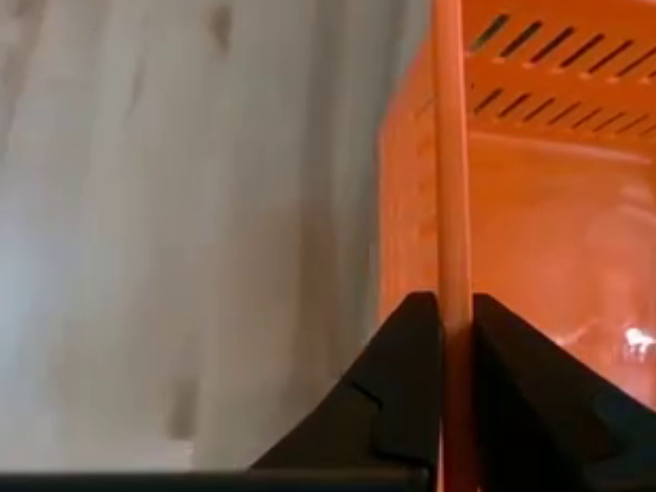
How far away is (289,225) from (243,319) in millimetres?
39

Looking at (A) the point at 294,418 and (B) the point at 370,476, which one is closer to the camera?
(B) the point at 370,476

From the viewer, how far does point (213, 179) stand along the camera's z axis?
262 millimetres

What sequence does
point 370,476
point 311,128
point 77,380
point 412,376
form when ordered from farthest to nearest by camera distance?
point 311,128, point 77,380, point 412,376, point 370,476

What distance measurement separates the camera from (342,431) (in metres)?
0.065

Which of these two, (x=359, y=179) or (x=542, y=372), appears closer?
(x=542, y=372)

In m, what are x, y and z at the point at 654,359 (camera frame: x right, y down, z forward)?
(0.083, 0.029, 0.170)

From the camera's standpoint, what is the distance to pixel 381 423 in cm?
6.6

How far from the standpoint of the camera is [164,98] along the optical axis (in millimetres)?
259

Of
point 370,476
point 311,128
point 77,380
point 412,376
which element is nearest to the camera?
point 370,476

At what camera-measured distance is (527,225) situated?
0.167 meters

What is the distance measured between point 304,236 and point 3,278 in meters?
0.103

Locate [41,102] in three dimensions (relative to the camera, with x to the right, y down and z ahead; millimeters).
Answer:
(-98, -50, 249)

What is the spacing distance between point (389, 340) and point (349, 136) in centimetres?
19.7

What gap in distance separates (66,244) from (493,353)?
198 millimetres

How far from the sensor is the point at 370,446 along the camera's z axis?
0.203ft

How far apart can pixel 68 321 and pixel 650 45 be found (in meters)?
0.201

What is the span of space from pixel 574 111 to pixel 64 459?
0.197 m

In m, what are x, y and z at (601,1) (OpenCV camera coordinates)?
(0.050, -0.045, 0.120)

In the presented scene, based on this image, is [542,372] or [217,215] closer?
[542,372]

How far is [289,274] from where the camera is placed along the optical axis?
267 mm

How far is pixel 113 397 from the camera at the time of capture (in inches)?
9.79

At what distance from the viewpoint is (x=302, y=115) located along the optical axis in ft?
0.892
